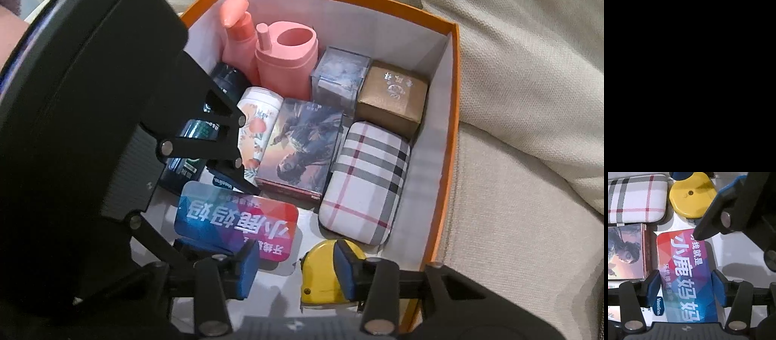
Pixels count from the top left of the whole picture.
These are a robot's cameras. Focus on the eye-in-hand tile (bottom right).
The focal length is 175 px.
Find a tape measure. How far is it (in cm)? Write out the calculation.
Position in the image: (691, 197)
Endpoints: (672, 207), (714, 186)
Size in pixels = sqrt((714 - 672)**2 + (207 - 186)**2) = 47 px
True size ~ 4.7 cm
Distance from the camera = focal length * true size / size in pixels = 175 * 4.7 / 47 = 17.5 cm
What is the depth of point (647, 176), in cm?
19.0
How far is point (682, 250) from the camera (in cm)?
14.0
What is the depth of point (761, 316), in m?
0.152
